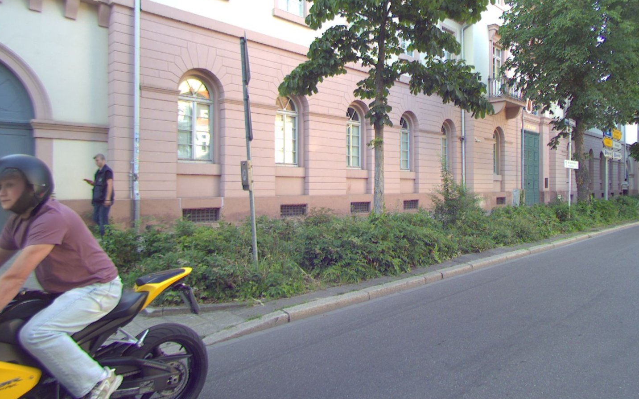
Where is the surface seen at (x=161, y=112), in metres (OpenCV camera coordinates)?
(-3.90, -2.11, 11.28)

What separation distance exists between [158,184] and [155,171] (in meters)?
0.33

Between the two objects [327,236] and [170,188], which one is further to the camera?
[170,188]

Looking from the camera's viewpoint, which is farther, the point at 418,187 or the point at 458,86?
the point at 418,187

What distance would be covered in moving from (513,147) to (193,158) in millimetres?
17853

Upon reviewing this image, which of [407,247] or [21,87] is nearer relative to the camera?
[407,247]

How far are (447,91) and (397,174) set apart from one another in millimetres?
9375

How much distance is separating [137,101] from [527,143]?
2297 cm

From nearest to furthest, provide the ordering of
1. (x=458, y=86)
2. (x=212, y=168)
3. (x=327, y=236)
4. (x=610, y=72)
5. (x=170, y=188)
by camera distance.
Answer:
(x=327, y=236) < (x=458, y=86) < (x=170, y=188) < (x=212, y=168) < (x=610, y=72)

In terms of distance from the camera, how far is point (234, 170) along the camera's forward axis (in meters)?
12.7

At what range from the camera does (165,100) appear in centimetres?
1132

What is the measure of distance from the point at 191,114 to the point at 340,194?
18.2 ft

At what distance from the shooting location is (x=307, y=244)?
283 inches

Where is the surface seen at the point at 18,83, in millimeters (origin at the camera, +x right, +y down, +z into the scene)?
(-6411, -2401, 9899)

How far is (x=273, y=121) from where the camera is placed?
1347 centimetres

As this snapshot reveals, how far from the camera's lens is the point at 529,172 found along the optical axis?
2653cm

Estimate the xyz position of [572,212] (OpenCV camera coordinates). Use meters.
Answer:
(8.31, 0.43, 13.99)

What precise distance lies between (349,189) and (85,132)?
8574 millimetres

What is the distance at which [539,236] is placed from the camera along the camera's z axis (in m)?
11.2

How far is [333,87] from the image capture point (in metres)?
15.1

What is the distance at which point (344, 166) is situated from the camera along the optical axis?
50.9 ft

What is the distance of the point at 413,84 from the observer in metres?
9.14

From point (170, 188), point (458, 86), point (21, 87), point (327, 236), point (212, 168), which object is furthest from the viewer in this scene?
point (212, 168)
